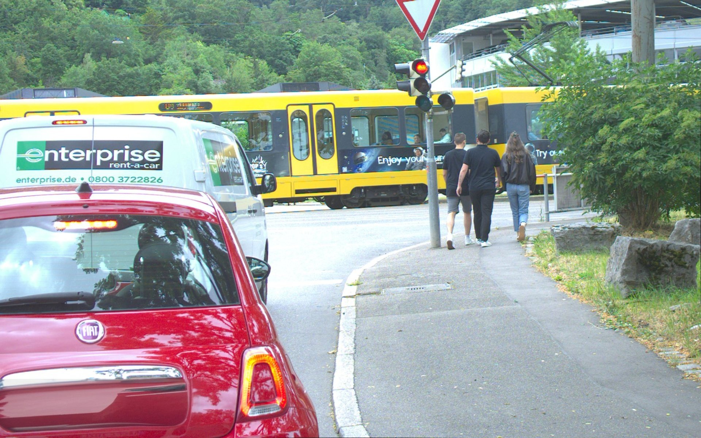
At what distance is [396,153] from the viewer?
36305 millimetres

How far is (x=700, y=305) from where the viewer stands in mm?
10227

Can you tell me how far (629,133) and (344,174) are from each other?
18.3m

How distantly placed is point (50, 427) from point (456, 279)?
10.7 meters

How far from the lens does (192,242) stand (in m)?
4.47

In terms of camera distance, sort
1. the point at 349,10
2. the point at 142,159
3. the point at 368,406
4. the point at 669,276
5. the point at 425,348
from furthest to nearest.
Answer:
the point at 349,10 > the point at 669,276 > the point at 425,348 > the point at 142,159 > the point at 368,406

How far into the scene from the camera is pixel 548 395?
7887 millimetres

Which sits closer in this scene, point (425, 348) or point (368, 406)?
point (368, 406)

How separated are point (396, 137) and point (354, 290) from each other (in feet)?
71.6

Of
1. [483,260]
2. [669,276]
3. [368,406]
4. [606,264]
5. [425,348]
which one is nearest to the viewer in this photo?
[368,406]

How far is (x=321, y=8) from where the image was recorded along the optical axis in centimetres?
4011

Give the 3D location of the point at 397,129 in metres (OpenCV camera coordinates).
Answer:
(1.45, -2.47, 36.55)

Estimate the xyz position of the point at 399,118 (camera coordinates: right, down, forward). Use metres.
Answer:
(1.49, -2.79, 36.52)

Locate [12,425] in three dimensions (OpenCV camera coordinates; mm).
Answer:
(-1024, 641, 3819)

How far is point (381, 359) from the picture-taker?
954 cm

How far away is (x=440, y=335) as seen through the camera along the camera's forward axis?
1042 centimetres

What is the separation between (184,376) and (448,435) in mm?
3002

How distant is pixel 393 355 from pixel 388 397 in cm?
154

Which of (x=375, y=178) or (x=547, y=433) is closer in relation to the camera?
(x=547, y=433)

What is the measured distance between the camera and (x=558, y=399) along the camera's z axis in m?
7.74

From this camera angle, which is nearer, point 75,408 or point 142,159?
point 75,408

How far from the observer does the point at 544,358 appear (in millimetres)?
9113

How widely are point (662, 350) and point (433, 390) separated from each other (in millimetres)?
2034
